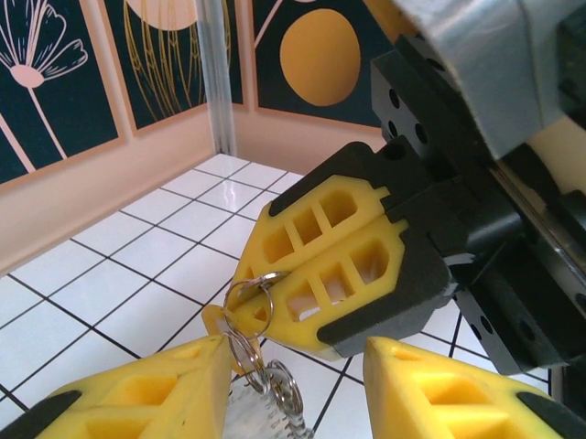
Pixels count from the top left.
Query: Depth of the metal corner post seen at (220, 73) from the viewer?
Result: 0.827 m
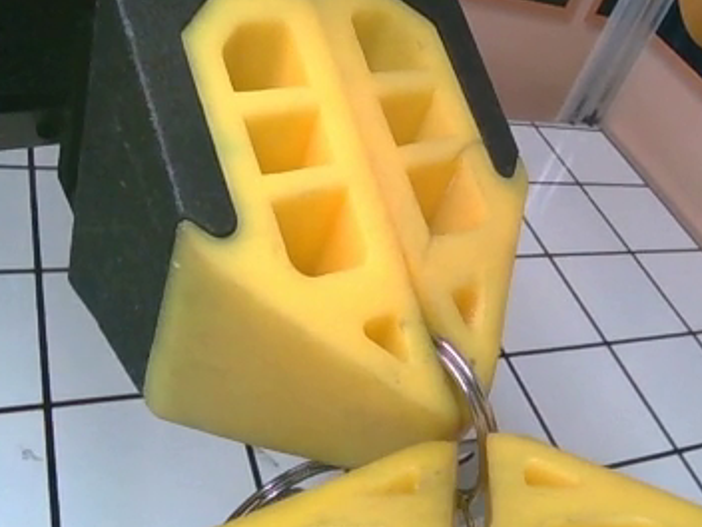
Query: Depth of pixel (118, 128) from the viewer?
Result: 0.097 m
